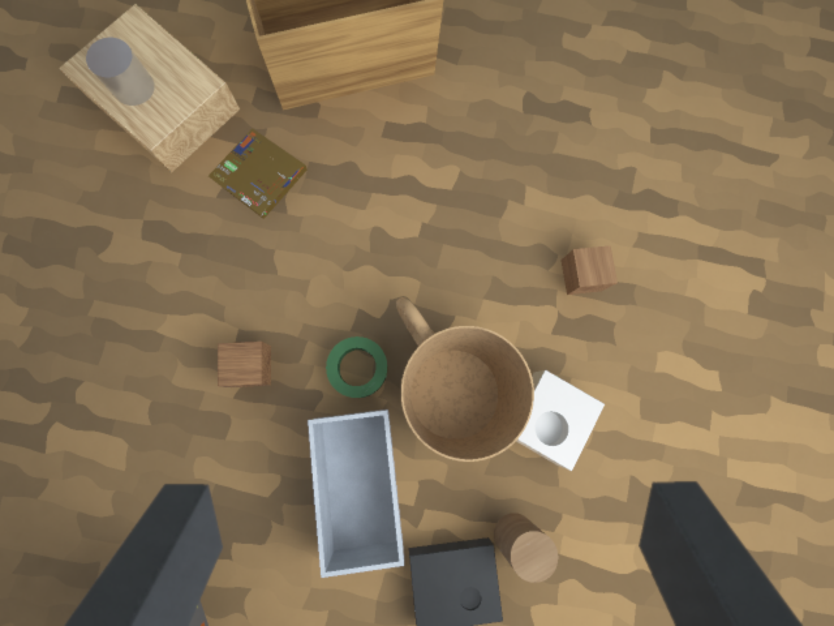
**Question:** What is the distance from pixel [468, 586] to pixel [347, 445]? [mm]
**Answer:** 145 mm

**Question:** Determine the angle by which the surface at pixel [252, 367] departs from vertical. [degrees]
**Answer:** 90°

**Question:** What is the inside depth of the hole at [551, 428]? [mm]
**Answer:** 17 mm

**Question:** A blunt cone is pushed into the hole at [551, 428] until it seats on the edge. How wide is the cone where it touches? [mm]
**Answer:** 28 mm

